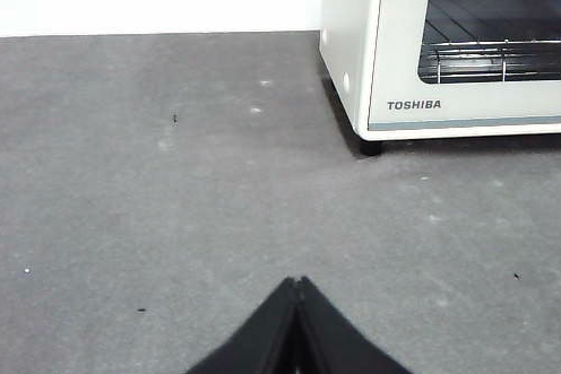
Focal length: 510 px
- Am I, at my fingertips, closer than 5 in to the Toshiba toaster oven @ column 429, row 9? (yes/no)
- No.
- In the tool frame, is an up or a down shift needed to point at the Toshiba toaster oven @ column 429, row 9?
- Up.
